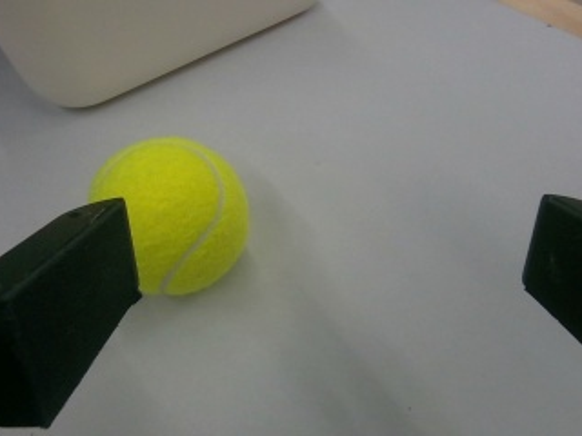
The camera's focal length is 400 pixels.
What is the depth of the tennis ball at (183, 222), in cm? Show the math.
True span ≈ 6.4 cm
Edge pixels: (138, 142), (216, 280)
Apparent span = √((216 - 138)² + (280 - 142)²) = 159 px
Distance from the camera = focal length · true span / apparent span = 400 · 6.4 / 159 = 16.1 cm
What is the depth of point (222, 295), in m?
0.188
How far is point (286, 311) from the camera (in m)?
0.183
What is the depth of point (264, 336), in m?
0.176
